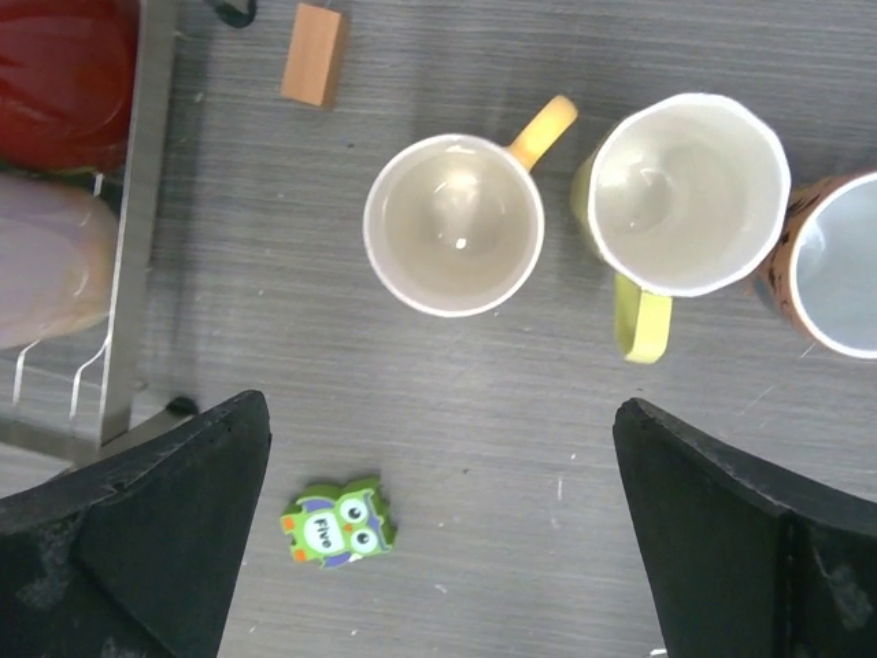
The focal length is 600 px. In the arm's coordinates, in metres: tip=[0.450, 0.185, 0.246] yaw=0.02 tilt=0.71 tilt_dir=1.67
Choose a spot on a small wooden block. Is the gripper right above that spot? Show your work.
Small wooden block: pixel (311, 71)
Going straight down, the gripper lands at: (471, 304)
Gap right in the image ≈ -0.088 m
Gap up in the image ≈ 0.134 m
Image right, in the arm's axes = (cos(yaw), sin(yaw)) = (cos(0.02), sin(0.02)) = (1.000, 0.020)
Image up, in the arm's axes = (-sin(yaw), cos(yaw)) = (-0.020, 1.000)
Move = gap right * image right + gap up * image up = -0.088 * (1.000, 0.020) + 0.134 * (-0.020, 1.000) = (-0.091, 0.132) m
Target = tip + move = (0.450, 0.185) + (-0.091, 0.132) = (0.359, 0.317) m
Distance to move = sqrt((-0.091)^2 + 0.132^2) = 0.160 m
Lined up (within 0.02 m)? 0.160 >= 0.02, so no
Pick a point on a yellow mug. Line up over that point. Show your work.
Yellow mug: pixel (452, 218)
Going straight down, the gripper lands at: (471, 304)
Gap right in the image ≈ -0.012 m
Gap up in the image ≈ 0.053 m
Image right, in the arm's axes = (cos(yaw), sin(yaw)) = (cos(0.02), sin(0.02)) = (1.000, 0.020)
Image up, in the arm's axes = (-sin(yaw), cos(yaw)) = (-0.020, 1.000)
Move = gap right * image right + gap up * image up = -0.012 * (1.000, 0.020) + 0.053 * (-0.020, 1.000) = (-0.013, 0.053) m
Target = tip + move = (0.450, 0.185) + (-0.013, 0.053) = (0.437, 0.238) m
Distance to move = sqrt((-0.013)^2 + 0.053^2) = 0.055 m
Lined up to begin with (within 0.02 m)? 0.055 >= 0.02, so no
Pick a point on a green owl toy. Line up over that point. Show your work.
Green owl toy: pixel (336, 524)
Going straight down, the gripper lands at: (471, 304)
Gap right in the image ≈ -0.091 m
Gap up in the image ≈ -0.147 m
Image right, in the arm's axes = (cos(yaw), sin(yaw)) = (cos(0.02), sin(0.02)) = (1.000, 0.020)
Image up, in the arm's axes = (-sin(yaw), cos(yaw)) = (-0.020, 1.000)
Move = gap right * image right + gap up * image up = -0.091 * (1.000, 0.020) + (-0.147) * (-0.020, 1.000) = (-0.088, -0.149) m
Target = tip + move = (0.450, 0.185) + (-0.088, -0.149) = (0.362, 0.036) m
Distance to move = sqrt((-0.088)^2 + (-0.149)^2) = 0.173 m
Lined up to begin with (within 0.02 m)? 0.173 >= 0.02, so no
